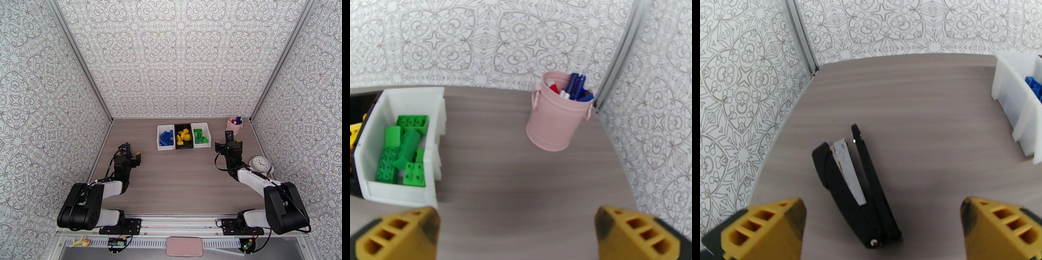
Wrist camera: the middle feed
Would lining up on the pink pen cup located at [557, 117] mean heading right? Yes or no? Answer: yes
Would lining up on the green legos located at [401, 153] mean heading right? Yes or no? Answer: no
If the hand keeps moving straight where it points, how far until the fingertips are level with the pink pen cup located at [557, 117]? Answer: approx. 7.7 inches
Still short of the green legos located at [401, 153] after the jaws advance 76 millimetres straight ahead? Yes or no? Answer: yes
